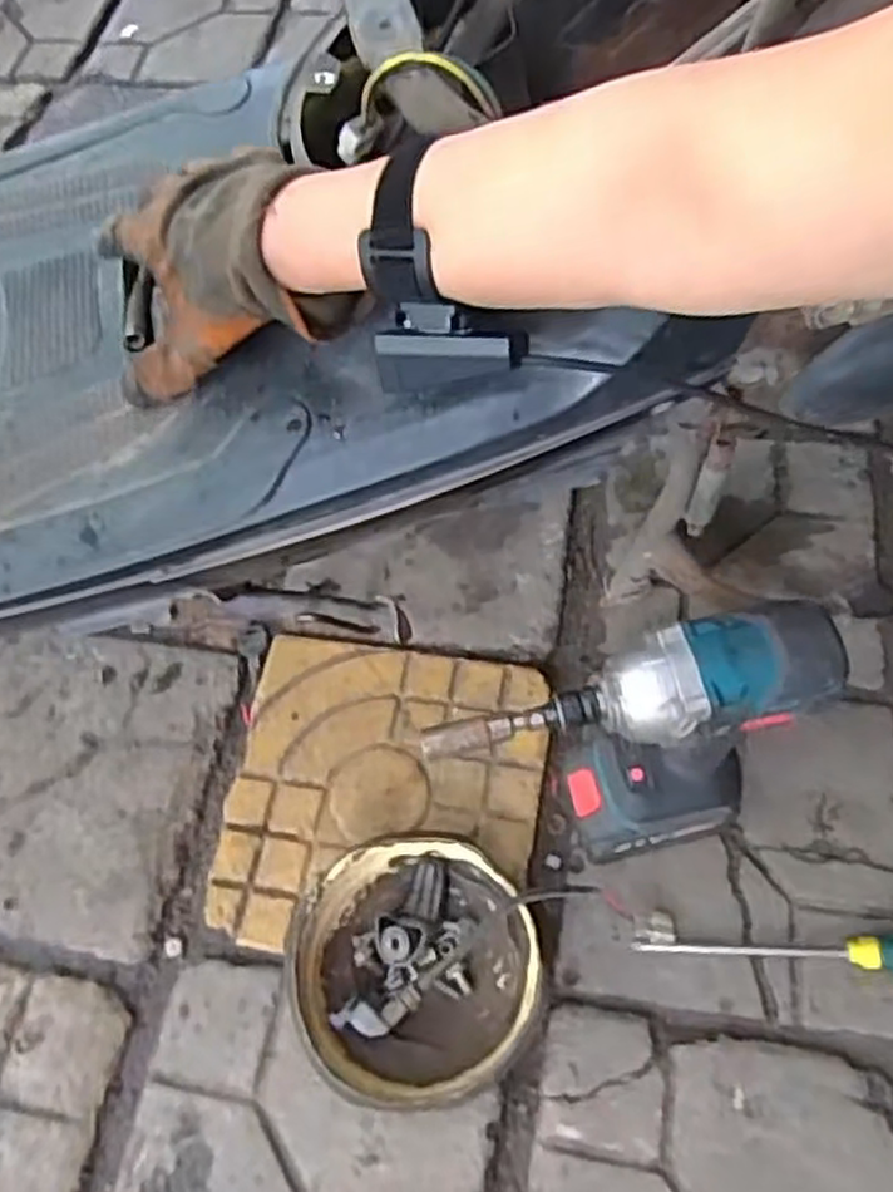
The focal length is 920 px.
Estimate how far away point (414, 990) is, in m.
0.618
